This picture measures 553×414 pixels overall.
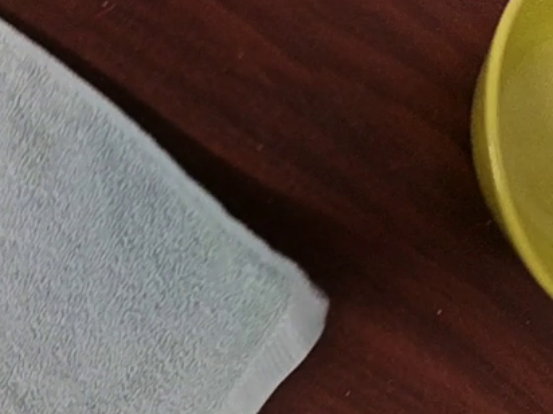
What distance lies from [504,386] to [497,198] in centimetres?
9.6

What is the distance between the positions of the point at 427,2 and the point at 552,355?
0.474ft

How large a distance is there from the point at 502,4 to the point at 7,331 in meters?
0.236

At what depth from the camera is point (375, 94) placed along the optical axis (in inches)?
5.96

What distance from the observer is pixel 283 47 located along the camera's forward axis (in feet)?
0.497

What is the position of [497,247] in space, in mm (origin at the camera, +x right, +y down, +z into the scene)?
(81, 14, 153)

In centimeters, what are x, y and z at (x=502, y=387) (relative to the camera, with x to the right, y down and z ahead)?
(9.1, 7.0, 15.6)

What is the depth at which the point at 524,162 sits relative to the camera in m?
0.141

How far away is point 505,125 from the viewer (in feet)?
0.455

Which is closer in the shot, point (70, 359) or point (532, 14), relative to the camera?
point (532, 14)

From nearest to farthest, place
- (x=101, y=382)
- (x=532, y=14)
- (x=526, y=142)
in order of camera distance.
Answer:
(x=532, y=14) → (x=526, y=142) → (x=101, y=382)

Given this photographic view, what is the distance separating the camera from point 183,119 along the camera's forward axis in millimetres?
154

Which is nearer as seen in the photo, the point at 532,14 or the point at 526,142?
the point at 532,14

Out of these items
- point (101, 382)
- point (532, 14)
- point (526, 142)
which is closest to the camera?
point (532, 14)

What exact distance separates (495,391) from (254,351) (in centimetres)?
9.8

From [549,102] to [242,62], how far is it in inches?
4.28

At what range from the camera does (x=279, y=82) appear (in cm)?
15.2

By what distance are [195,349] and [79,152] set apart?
8.4cm

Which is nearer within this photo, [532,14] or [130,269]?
[532,14]

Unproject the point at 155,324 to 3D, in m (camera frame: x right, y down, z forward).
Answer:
(-0.044, 0.043, 0.159)

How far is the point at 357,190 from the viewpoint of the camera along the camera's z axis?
0.153 metres

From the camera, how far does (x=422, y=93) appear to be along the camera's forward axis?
15.0cm

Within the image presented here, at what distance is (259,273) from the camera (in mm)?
156
